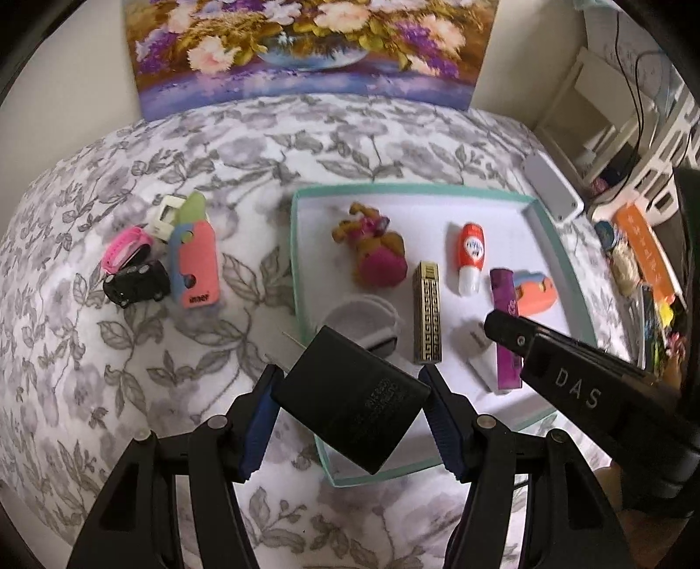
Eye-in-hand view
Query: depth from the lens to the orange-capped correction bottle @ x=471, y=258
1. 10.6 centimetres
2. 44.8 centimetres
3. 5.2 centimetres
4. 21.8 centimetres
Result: 4
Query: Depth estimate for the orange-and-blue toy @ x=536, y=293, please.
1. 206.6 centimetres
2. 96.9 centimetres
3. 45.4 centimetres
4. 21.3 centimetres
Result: 4
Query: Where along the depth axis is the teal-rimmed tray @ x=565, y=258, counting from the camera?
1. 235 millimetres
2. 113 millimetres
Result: 1
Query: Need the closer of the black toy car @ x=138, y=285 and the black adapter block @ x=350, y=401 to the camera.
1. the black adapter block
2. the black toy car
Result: 1
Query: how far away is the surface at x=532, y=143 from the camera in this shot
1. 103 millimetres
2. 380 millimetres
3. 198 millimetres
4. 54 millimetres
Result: 2
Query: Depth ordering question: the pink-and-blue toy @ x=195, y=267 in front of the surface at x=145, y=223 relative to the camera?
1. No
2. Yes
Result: 2
